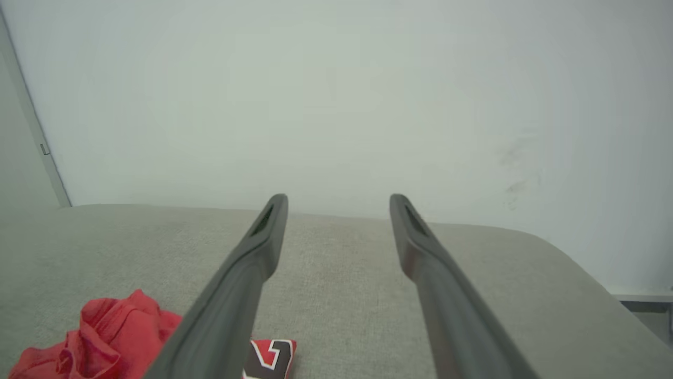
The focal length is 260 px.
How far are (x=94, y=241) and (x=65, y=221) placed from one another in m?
0.172

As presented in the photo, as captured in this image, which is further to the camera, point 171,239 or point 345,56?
point 345,56

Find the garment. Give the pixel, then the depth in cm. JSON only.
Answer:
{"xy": [105, 336], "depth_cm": 22.5}

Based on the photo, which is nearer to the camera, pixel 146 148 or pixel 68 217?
pixel 68 217

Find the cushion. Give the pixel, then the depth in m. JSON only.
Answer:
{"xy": [342, 273], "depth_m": 0.347}

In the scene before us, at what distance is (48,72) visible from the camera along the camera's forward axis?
0.725m

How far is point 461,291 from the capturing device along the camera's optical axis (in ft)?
0.214

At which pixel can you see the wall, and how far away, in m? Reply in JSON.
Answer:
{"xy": [336, 95], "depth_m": 0.625}

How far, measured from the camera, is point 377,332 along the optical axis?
265mm

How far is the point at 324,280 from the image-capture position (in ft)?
1.092

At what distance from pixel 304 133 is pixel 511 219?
58.3 centimetres

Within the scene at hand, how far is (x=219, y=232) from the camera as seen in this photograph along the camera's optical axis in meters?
0.456

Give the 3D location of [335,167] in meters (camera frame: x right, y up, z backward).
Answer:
(0.001, 0.052, -0.685)

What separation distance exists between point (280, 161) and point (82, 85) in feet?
2.082

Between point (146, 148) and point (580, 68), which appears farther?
point (146, 148)

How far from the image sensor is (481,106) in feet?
1.919

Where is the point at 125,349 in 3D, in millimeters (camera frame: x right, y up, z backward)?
(-181, -140, -214)

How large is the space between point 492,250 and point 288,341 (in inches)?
13.94

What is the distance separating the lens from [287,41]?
23.74 inches

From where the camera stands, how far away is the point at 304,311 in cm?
28.6
